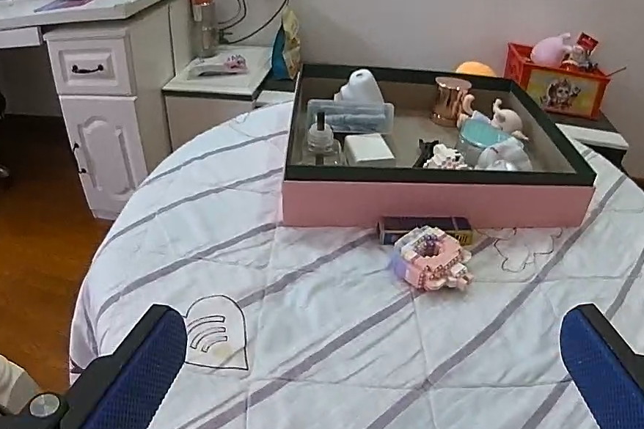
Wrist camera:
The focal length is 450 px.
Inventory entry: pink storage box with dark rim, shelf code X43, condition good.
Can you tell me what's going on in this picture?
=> A gripper with two blue fingers faces a striped white quilted cover holding a pink box of small items and a pastel brick-built toy, with white furniture behind.
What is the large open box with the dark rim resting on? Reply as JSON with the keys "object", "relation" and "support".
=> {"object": "large open box", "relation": "on", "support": "white quilted cover with grey stripes"}
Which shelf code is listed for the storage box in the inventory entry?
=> Shelf code X43.
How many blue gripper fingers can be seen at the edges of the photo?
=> Two blue gripper fingers can be seen.
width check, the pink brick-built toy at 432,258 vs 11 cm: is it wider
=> nope
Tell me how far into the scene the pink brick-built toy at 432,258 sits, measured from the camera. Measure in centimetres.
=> 32.9
